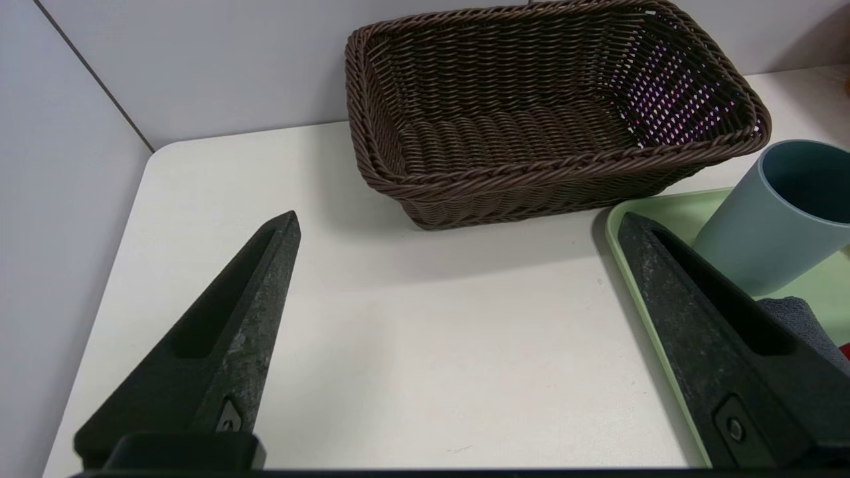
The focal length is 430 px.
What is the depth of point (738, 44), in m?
0.45
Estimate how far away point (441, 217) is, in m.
0.35
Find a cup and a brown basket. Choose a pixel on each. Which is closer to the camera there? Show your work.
Cup: pixel (777, 228), depth ≈ 26.0 cm
Brown basket: pixel (541, 108), depth ≈ 44.6 cm
Compare the depths: 26.0 < 44.6
Closer: cup
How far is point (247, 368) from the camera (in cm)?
8.2
